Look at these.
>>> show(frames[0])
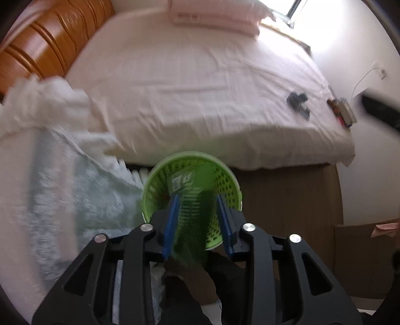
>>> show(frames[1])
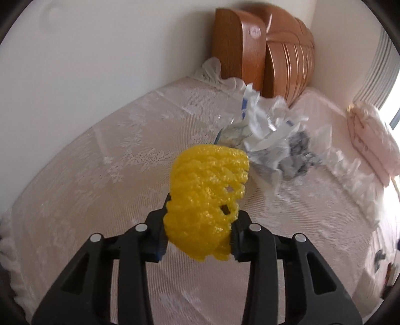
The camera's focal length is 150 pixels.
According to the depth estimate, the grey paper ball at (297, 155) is 18 cm from the camera.
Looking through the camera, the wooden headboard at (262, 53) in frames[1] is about 31 cm away.
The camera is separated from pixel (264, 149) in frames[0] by 56 cm.
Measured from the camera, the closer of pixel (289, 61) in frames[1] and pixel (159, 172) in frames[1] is pixel (159, 172) in frames[1].
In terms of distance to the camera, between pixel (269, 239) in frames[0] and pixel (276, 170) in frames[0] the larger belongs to pixel (276, 170) in frames[0].
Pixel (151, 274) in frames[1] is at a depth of 13 cm.
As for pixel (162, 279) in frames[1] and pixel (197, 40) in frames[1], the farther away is pixel (197, 40) in frames[1].
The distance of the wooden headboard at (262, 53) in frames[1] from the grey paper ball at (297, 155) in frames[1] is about 32 cm.
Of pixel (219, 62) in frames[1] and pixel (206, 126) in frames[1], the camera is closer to pixel (206, 126) in frames[1].
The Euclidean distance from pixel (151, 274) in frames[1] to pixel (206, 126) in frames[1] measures 23 cm.
